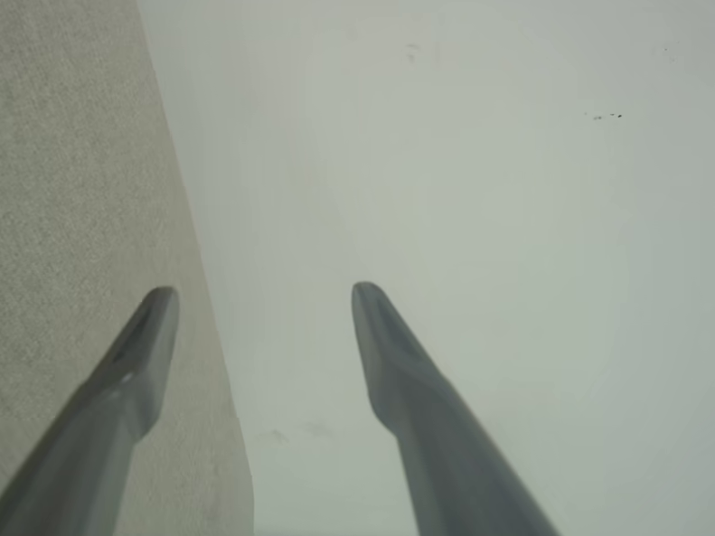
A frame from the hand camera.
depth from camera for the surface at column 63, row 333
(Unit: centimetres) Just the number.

19.2

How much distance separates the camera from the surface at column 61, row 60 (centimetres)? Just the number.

19.9

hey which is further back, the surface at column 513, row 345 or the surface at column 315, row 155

surface at column 513, row 345

